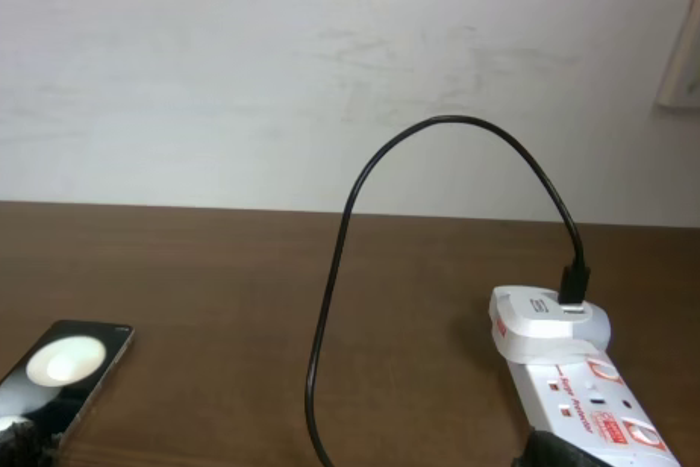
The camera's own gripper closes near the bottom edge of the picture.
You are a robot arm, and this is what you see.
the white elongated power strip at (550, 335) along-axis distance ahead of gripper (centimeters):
21
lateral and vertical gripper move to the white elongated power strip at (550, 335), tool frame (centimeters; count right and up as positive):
[18, -11]
